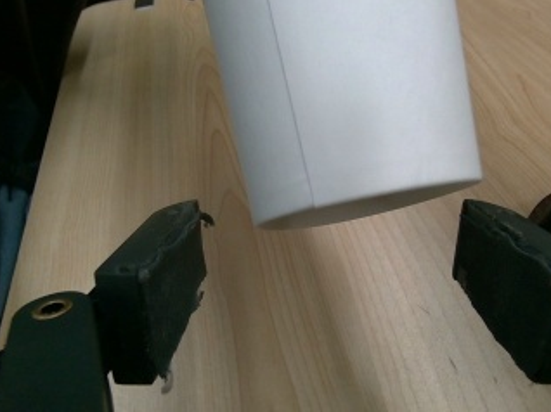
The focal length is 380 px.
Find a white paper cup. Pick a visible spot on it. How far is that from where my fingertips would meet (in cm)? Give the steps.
Where the fingertips would meet: pixel (328, 226), depth ≈ 11.2 cm
White paper cup: pixel (343, 68), depth ≈ 8.8 cm
Forward = object depth − fingertip depth = 8.8 − 11.2 = -2.4 cm
Right of the fingertips ≈ 0.2 cm
Down from the fingertips ≈ -3.8 cm
Distance = √(forward² + right² + down²) = √((-2.4)² + 0.2² + (-3.8)²) = 4.5 cm
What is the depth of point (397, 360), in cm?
16.5
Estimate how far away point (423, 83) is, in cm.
9.0
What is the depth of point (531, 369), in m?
0.072
